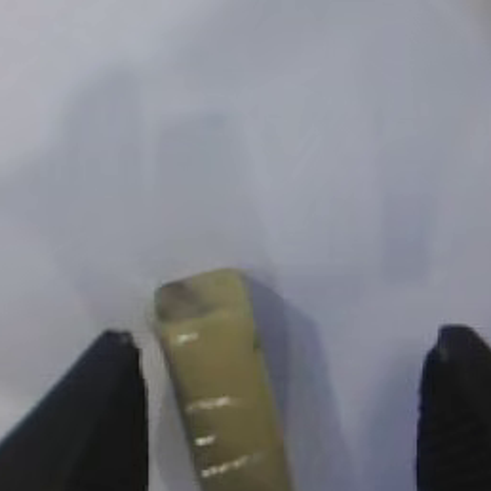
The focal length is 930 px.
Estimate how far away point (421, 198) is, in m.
0.138
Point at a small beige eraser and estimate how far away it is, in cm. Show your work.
Position in the image: (227, 415)
Edges: (183, 426), (275, 404)
Size in the image = sqrt((275 - 183)**2 + (426 - 404)**2) = 95 px
True size ~ 1.2 cm
Depth = focal length * true size / size in the image = 930 * 1.2 / 95 = 11.7 cm
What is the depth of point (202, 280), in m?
0.129
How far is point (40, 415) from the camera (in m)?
0.094
